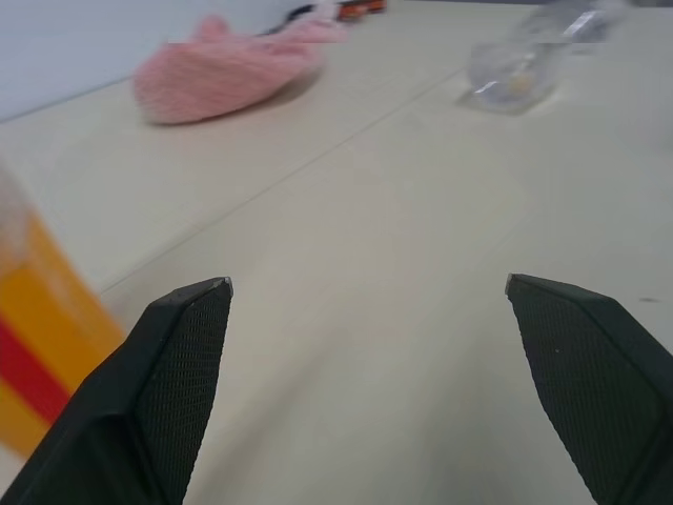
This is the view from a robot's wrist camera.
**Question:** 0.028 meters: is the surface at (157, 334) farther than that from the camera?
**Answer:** yes

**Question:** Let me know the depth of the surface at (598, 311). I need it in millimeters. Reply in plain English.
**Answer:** The surface at (598, 311) is at a depth of 73 millimeters.

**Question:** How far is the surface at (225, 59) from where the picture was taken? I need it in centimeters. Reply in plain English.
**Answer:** The distance from the camera to the surface at (225, 59) is 35.2 centimeters.

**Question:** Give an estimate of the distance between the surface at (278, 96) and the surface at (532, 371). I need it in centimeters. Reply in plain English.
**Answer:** The direct distance between the surface at (278, 96) and the surface at (532, 371) works out to 38.8 centimeters.

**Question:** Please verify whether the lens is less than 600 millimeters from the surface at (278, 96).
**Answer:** yes

